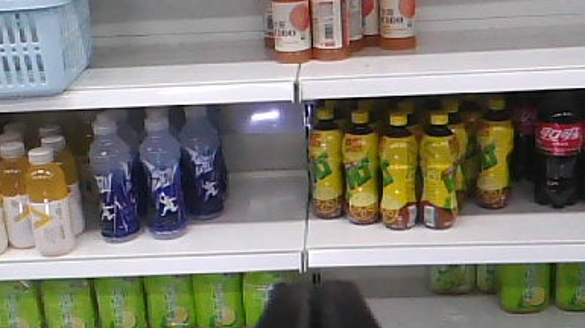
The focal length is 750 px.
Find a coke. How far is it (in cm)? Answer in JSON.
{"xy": [558, 116], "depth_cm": 131.3}
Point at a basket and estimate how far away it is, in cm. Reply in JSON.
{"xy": [20, 43], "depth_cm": 111.3}
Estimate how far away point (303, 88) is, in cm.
116.7
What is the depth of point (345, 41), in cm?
127.2
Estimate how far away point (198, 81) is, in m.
1.196
